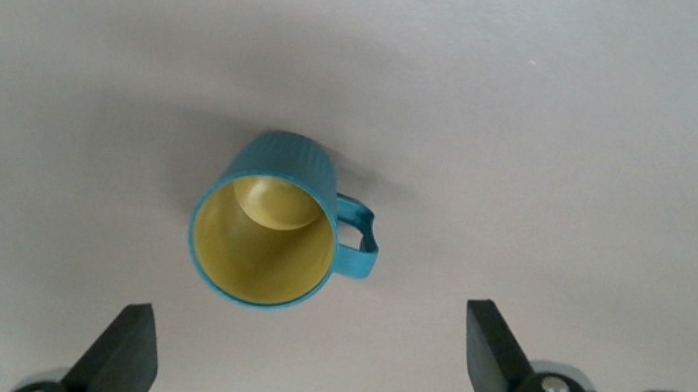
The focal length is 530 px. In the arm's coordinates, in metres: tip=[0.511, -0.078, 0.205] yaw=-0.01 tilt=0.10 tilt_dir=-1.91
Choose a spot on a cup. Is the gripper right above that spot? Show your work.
Cup: at (272, 236)
Where the gripper would land: (337, 141)
Error right in the image ≈ -0.045 m
Error up in the image ≈ -0.065 m
Image right, in the arm's axes = (cos(yaw), sin(yaw)) = (cos(-0.01), sin(-0.01)) = (1.000, -0.010)
Image up, in the arm's axes = (-sin(yaw), cos(yaw)) = (0.010, 1.000)
Move = error right · image right + error up · image up = -0.045 · (1.000, -0.010) + (-0.065) · (0.010, 1.000) = (-0.046, -0.065) m
Target = tip + move = (0.511, -0.078) + (-0.046, -0.065) = (0.465, -0.143) m
Distance to move = √((-0.046)² + (-0.065)²) = 0.080 m
Lined up (within 0.02 m)? 0.080 ≥ 0.02, so no
